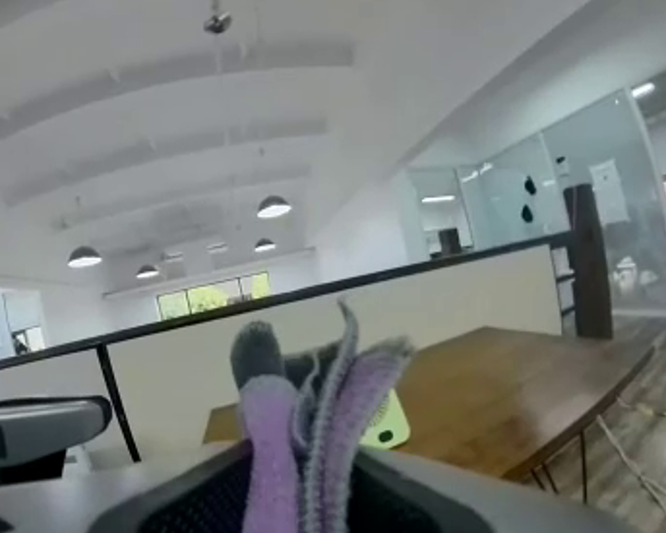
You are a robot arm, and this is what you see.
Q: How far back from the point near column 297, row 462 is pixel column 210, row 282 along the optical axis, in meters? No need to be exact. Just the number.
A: 5.5
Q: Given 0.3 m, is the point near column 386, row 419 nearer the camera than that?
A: no
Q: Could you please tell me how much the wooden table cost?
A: I'm sorry, but the photo can't tell me its price.
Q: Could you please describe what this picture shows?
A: It shows a tilted view of a bright office with white ceilings, hanging dome lamps, a low partition, glass-walled rooms and a brown wooden tabletop, with fuzzy purple and grey gripper fingers in the foreground.
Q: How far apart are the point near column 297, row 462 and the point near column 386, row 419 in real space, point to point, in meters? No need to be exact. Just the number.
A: 0.4
